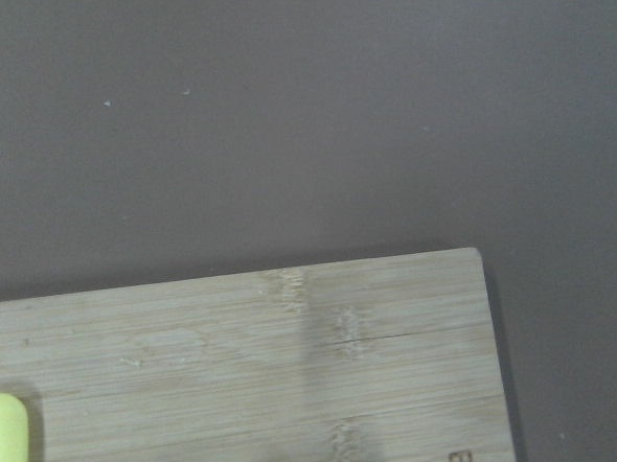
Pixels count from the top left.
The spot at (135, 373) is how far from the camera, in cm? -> Around 19.3 cm.
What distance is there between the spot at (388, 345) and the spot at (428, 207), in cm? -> Around 6.8 cm.
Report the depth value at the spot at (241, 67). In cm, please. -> Around 23.0 cm.
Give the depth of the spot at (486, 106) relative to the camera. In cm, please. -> Around 23.6 cm.
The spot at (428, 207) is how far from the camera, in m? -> Around 0.227 m.
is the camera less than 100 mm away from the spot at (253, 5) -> No.
